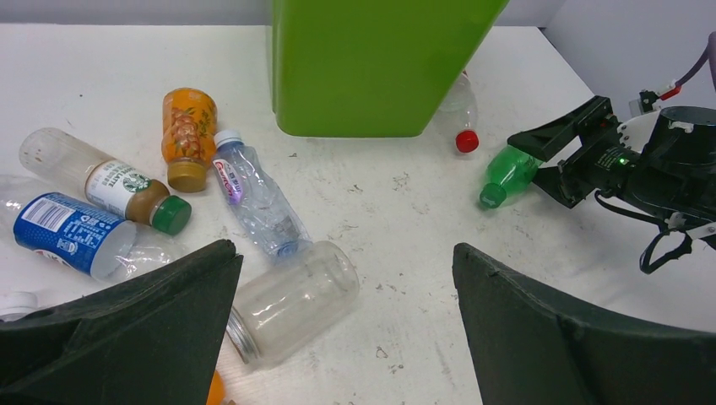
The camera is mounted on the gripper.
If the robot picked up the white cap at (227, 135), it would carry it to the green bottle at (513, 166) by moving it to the right in the frame.
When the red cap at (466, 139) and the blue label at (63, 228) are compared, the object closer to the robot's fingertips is the blue label.
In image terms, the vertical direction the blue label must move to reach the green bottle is up.
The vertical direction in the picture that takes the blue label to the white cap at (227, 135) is up.
